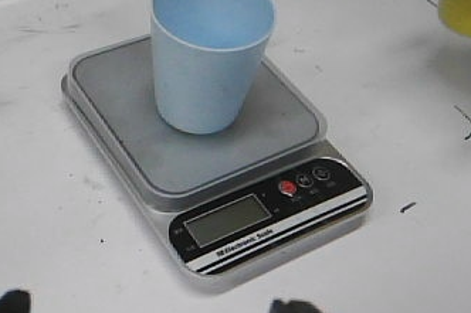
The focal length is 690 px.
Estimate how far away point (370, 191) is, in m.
0.462
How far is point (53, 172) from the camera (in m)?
0.479
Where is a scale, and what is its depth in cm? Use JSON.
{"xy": [246, 197], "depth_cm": 44.8}
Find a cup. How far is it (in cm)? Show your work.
Location: (212, 17)
Opposite edges: (152, 53), (263, 53)
Size in the image = 263 - 152 = 111 px
Real size: about 6.6 cm
Distance = focal length * real size / size in the image = 690 * 6.6 / 111 = 41.0 cm
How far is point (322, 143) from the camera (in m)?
0.486
